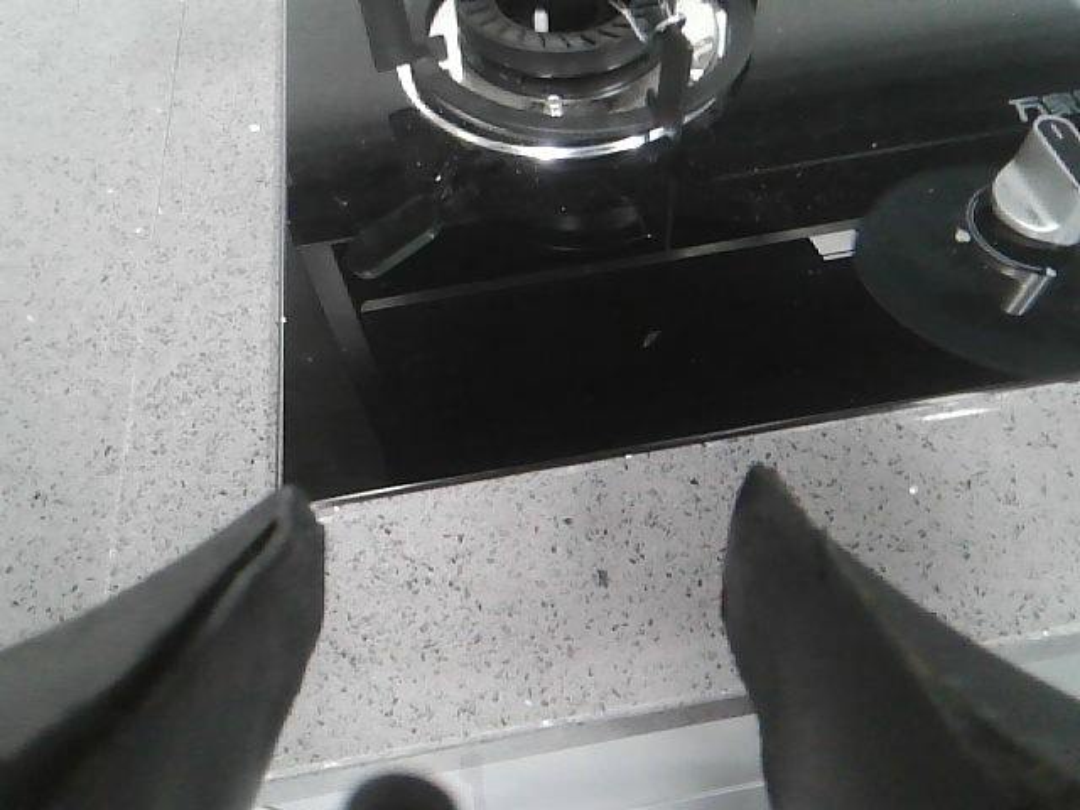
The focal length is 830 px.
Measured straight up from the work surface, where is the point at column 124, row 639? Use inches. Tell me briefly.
Its height is 7.9 inches.
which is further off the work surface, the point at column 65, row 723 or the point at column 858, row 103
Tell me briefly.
The point at column 65, row 723 is higher.
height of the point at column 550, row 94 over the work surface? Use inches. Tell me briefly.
It's 0.7 inches up.
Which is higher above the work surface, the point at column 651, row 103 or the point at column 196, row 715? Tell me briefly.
The point at column 196, row 715 is higher.
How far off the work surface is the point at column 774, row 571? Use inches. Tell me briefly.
It's 6.7 inches up.
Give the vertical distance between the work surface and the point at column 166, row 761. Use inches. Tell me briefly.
Its height is 7.6 inches.
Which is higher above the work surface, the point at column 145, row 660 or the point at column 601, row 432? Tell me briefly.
The point at column 145, row 660 is higher.
